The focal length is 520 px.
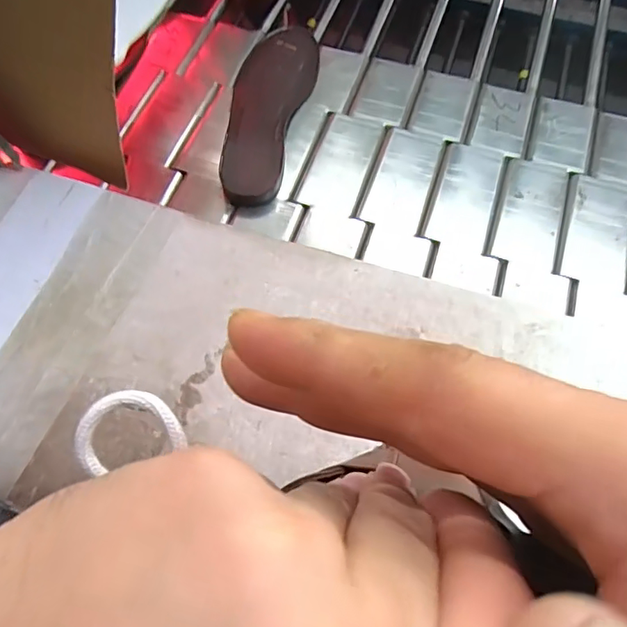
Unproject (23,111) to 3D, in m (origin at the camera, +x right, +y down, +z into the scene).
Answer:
(-0.236, -0.164, 0.420)

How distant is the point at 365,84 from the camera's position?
0.57 m

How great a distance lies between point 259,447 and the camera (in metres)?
0.35

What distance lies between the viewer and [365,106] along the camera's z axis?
55.6 centimetres

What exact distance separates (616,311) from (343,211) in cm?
26.0

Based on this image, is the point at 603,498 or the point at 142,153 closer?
the point at 603,498

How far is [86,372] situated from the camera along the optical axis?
0.36 meters

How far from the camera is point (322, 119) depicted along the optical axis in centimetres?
54.9

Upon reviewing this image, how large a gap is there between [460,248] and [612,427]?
41.1 centimetres

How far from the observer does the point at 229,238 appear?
0.41 metres

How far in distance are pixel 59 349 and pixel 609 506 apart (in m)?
0.36

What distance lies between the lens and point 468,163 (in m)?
0.52

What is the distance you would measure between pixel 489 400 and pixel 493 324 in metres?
0.31

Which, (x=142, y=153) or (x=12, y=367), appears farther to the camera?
(x=142, y=153)

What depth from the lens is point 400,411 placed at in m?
0.10

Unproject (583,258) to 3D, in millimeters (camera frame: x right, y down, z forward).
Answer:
(250, -50, 478)

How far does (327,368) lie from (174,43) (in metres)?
0.63

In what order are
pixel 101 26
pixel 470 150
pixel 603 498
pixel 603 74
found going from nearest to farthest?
pixel 603 498
pixel 101 26
pixel 470 150
pixel 603 74

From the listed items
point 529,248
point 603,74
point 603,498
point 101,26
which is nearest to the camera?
point 603,498

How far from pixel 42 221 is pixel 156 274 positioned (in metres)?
0.11

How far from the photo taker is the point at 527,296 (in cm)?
45.8

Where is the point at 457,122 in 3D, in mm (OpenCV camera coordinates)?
(153, -202, 547)
